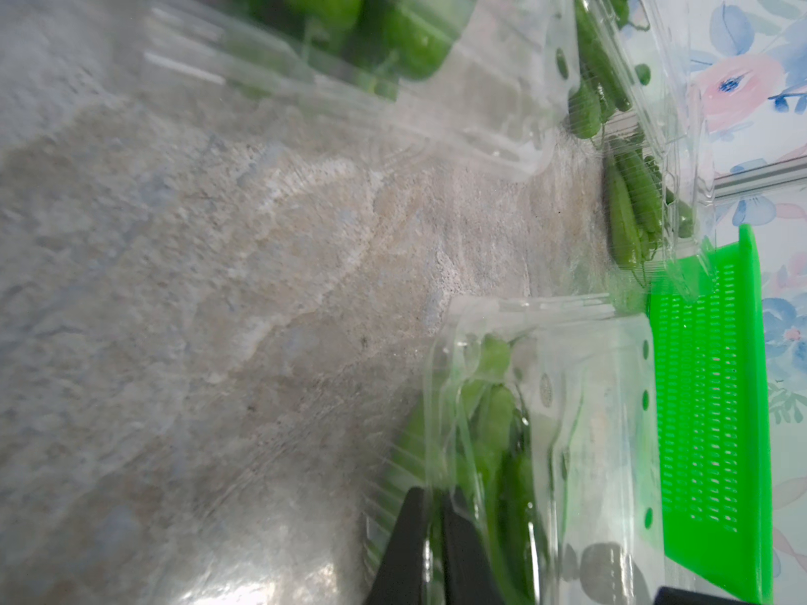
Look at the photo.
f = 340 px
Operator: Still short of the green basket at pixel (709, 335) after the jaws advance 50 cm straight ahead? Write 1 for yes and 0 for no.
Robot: 0
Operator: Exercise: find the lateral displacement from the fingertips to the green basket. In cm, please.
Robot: 28.5 cm to the right
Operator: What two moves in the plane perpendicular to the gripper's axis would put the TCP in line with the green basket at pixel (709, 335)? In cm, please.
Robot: 28.5 cm to the right; 9.3 cm down
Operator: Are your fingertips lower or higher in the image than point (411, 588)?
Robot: higher
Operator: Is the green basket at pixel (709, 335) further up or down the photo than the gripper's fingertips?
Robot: up
